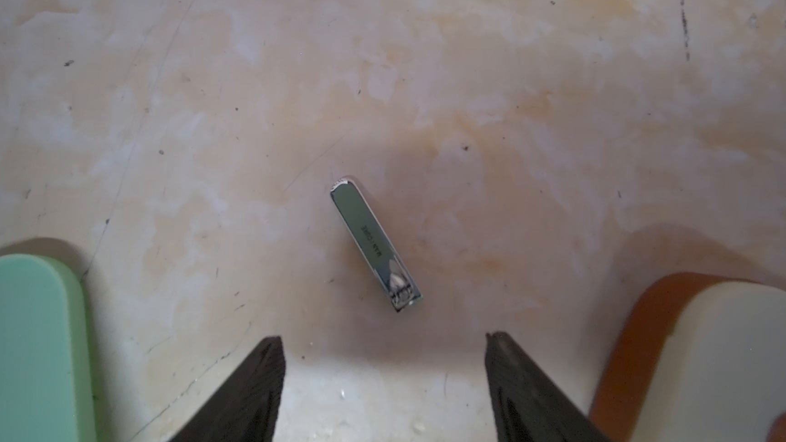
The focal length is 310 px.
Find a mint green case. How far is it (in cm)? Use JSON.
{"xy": [15, 358], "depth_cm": 12.5}
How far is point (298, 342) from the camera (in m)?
0.132
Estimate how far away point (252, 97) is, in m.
0.146
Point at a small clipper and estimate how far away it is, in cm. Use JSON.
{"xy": [346, 193], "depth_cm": 14.0}
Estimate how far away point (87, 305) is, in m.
0.131
